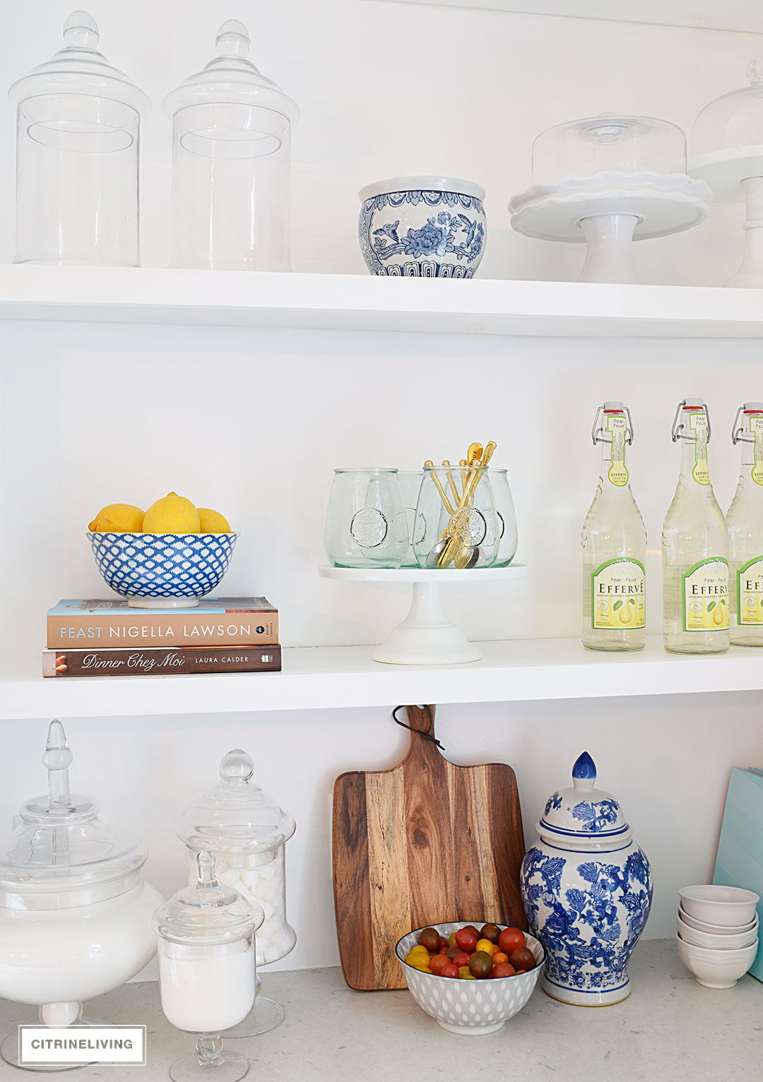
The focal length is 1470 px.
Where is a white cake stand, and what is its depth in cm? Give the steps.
Location: (424, 611)
Opposite edges: (318, 573), (524, 577)
Apparent size = sqrt((524 - 318)**2 + (577 - 573)**2) = 206 px
Real size ~ 24.3 cm
Distance = focal length * real size / apparent size = 1470 * 24.3 / 206 = 173.4 cm
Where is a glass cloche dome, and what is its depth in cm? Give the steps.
Location: (607, 148)
Opposite edges: (533, 154), (685, 142)
Apparent size = sqrt((685 - 533)**2 + (154 - 142)**2) = 152 px
Real size ~ 18.6 cm
Distance = focal length * real size / apparent size = 1470 * 18.6 / 152 = 179.9 cm
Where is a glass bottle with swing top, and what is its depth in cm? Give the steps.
Location: (695, 545)
Opposite edges: (691, 398), (697, 652)
Apparent size = sqrt((697 - 691)**2 + (652 - 398)**2) = 254 px
Real size ~ 31.5 cm
Distance = focal length * real size / apparent size = 1470 * 31.5 / 254 = 182.3 cm
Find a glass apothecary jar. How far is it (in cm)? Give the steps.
Location: (246, 860)
Opposite edges: (224, 756), (278, 1023)
Apparent size = sqrt((278 - 224)**2 + (1023 - 756)**2) = 272 px
Real size ~ 32.4 cm
Distance = focal length * real size / apparent size = 1470 * 32.4 / 272 = 175.1 cm
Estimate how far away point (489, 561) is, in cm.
173.3
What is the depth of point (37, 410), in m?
1.82
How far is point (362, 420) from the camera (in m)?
1.90
